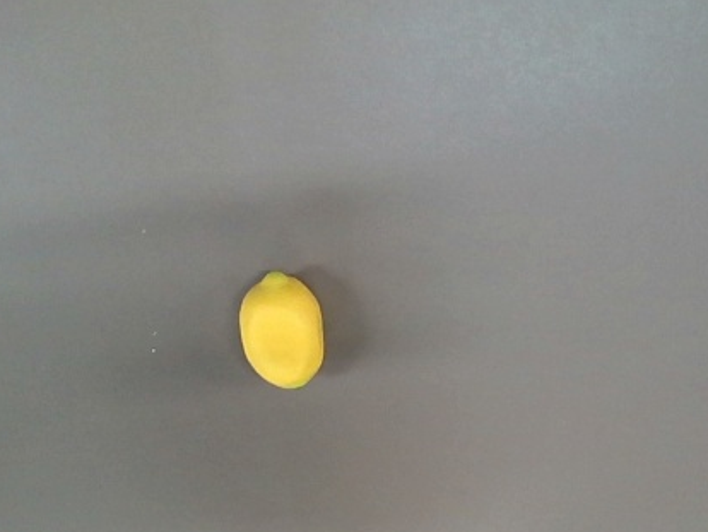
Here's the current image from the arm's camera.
Edge to edge, the lemon spans 60 mm.
Tip to tip, the lemon measures about 86 mm.
The lemon appears at a camera distance of 481 mm.
